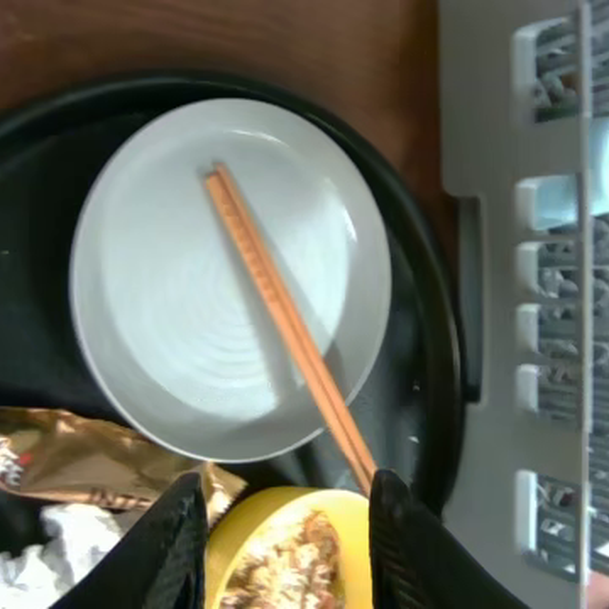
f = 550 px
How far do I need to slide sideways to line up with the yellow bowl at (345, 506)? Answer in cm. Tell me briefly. 3.0 cm right, approximately.
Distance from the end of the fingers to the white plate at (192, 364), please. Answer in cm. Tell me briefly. Looks like 19.8 cm.
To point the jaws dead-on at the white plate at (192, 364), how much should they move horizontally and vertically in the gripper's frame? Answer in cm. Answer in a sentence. It's 5.2 cm left and 8.2 cm down in the gripper's frame.
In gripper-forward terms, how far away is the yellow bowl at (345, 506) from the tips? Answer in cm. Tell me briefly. About 15.3 cm.
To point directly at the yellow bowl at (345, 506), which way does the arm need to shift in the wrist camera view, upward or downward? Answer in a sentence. Shift down, then it points at the yellow bowl at (345, 506).
